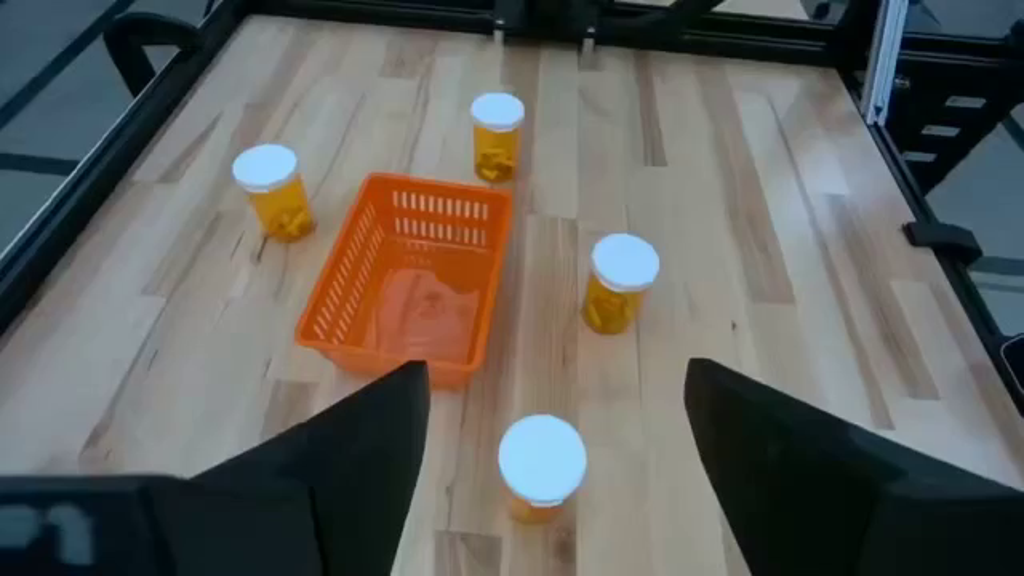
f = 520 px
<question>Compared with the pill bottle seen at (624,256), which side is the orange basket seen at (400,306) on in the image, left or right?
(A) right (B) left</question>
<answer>(B) left</answer>
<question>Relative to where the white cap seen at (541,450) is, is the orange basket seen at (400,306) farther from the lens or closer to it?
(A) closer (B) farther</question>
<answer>(B) farther</answer>
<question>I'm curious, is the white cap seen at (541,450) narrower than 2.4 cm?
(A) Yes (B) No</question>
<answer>(B) No</answer>
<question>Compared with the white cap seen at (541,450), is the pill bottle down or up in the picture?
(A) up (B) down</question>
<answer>(A) up</answer>
